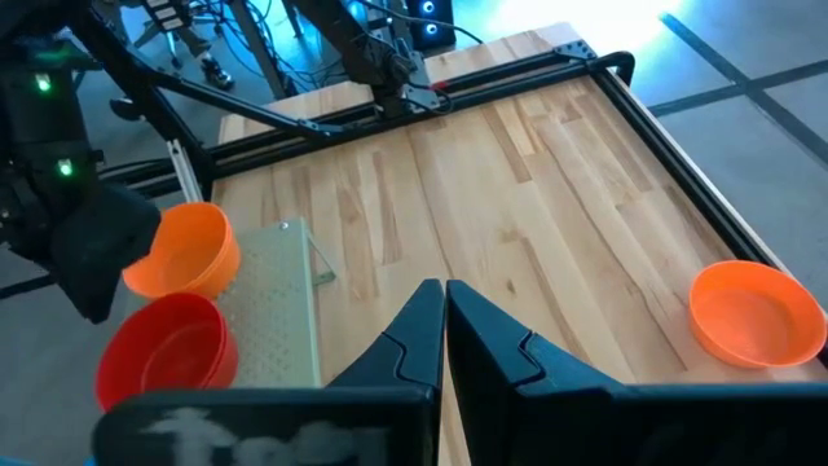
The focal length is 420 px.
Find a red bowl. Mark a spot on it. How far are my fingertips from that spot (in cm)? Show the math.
Where the fingertips would meet: pixel (453, 302), depth ≈ 10.9 cm
Red bowl: pixel (171, 351), depth ≈ 42.3 cm
Ahead = object depth − fingertip depth = 42.3 − 10.9 = 31.4 cm
Right of the fingertips ≈ -25.4 cm
Down from the fingertips ≈ 10.4 cm
Distance = √(ahead² + right² + down²) = √(31.4² + (-25.4)² + 10.4²) = 41.7 cm
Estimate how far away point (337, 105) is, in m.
0.833
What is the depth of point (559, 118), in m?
0.718
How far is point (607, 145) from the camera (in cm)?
66.4
